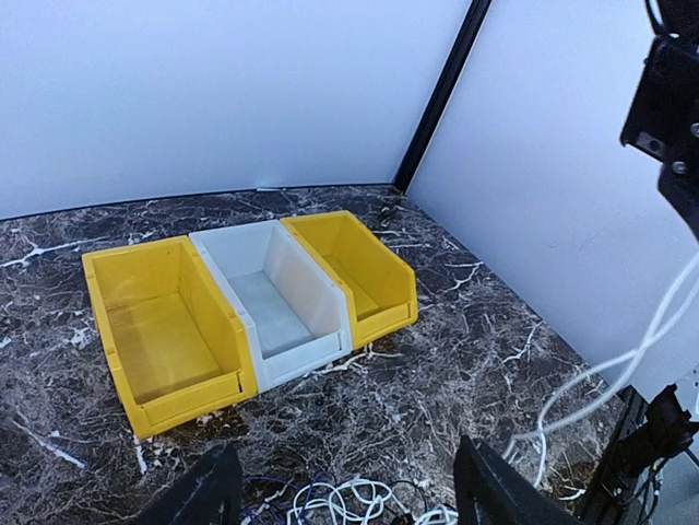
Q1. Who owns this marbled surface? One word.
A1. Unknown

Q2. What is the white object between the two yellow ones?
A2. It is an open plastic bin.

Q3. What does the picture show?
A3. Two yellow bins and a white one sit side by side on a dark marble-patterned surface, with tangled cables in front and pale walls behind.

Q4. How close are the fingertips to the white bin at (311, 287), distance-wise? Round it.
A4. 0.33m

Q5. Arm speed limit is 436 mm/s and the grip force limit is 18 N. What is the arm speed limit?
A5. The arm speed limit is 436 mm/s.

